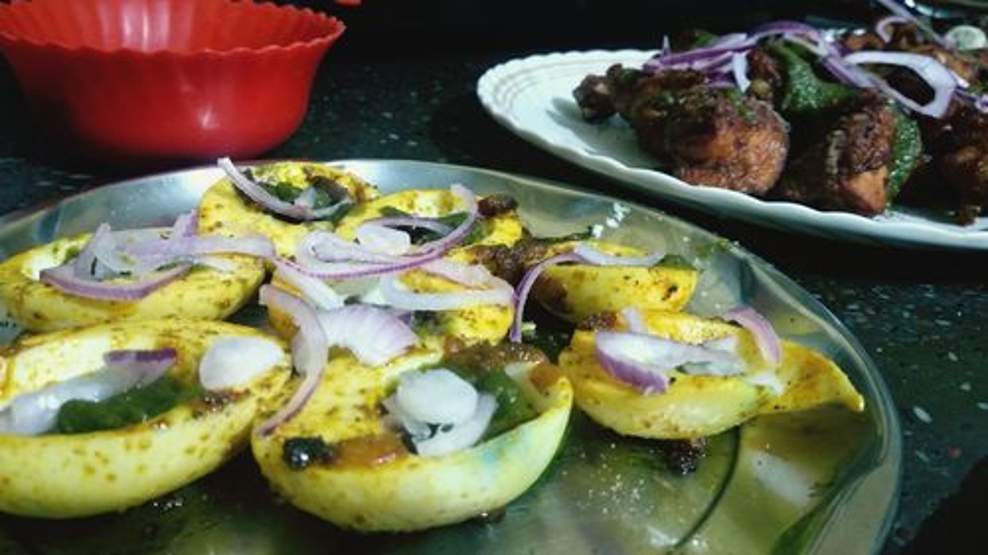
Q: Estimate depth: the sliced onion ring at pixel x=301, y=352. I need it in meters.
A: ~0.301 m
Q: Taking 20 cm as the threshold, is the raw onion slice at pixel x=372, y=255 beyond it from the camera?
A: yes
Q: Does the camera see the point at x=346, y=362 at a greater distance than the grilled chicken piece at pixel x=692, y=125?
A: no
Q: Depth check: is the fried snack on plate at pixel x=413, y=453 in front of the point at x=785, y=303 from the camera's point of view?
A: yes
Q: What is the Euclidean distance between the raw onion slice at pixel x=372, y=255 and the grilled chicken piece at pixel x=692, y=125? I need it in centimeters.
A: ~14.0 cm
